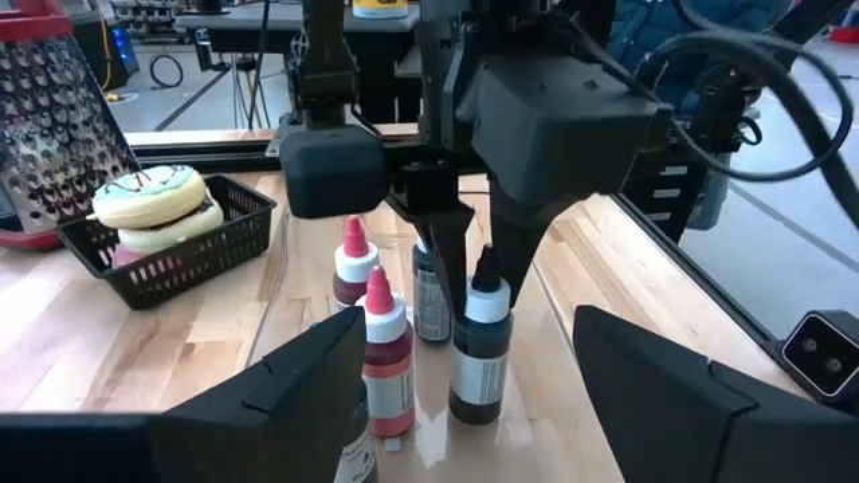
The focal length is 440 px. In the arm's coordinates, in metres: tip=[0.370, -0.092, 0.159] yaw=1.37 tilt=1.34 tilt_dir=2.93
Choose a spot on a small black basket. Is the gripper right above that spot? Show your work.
Small black basket: at (153, 279)
Where the gripper would land: below the image
Error right in the image ~ -0.242 m
Error up in the image ~ 0.204 m
Image right, in the arm's axes = (cos(yaw), sin(yaw)) = (cos(1.37), sin(1.37)) = (0.199, 0.980)
Image up, in the arm's axes = (-sin(yaw), cos(yaw)) = (-0.980, 0.199)
Move = error right * image right + error up * image up = -0.242 * (0.199, 0.980) + 0.204 * (-0.980, 0.199) = (-0.248, -0.197) m
New position = tip + move = (0.370, -0.092) + (-0.248, -0.197) = (0.122, -0.289) m
Distance to move = sqrt((-0.248)**2 + (-0.197)**2) = 0.317 m
Lined up (within 0.02 m)? 0.317 >= 0.02, so no
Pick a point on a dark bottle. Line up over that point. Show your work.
Dark bottle: at (363, 447)
Where the gripper would land: below the image
Error right in the image ~ -0.043 m
Error up in the image ~ 0.043 m
Image right, in the arm's axes = (cos(yaw), sin(yaw)) = (cos(1.37), sin(1.37)) = (0.199, 0.980)
Image up, in the arm's axes = (-sin(yaw), cos(yaw)) = (-0.980, 0.199)
Move = error right * image right + error up * image up = -0.043 * (0.199, 0.980) + 0.043 * (-0.980, 0.199) = (-0.051, -0.034) m
New position = tip + move = (0.370, -0.092) + (-0.051, -0.034) = (0.319, -0.126) m
Distance to move = sqrt((-0.051)**2 + (-0.034)**2) = 0.061 m
Already lined up (within 0.02 m)? 0.061 >= 0.02, so no
